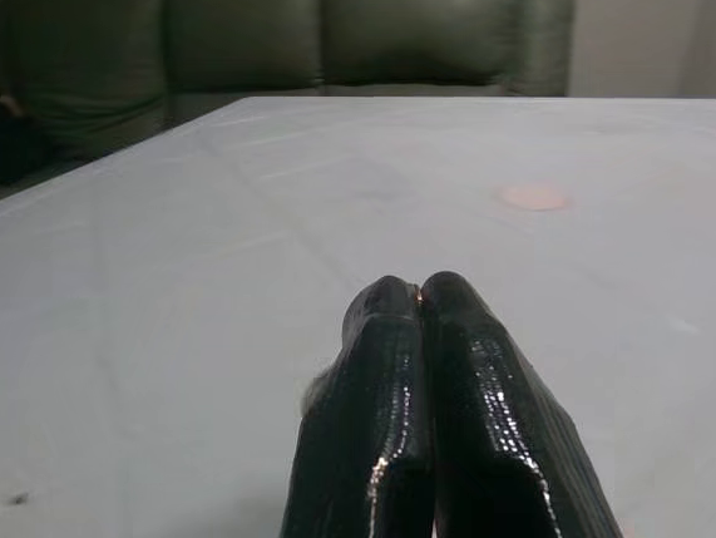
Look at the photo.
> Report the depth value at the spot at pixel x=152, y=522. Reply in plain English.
132 mm or so.
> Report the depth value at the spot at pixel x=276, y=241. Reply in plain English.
290 mm or so.
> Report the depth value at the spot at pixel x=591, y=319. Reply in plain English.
208 mm or so.
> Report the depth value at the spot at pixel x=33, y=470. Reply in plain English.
149 mm or so.
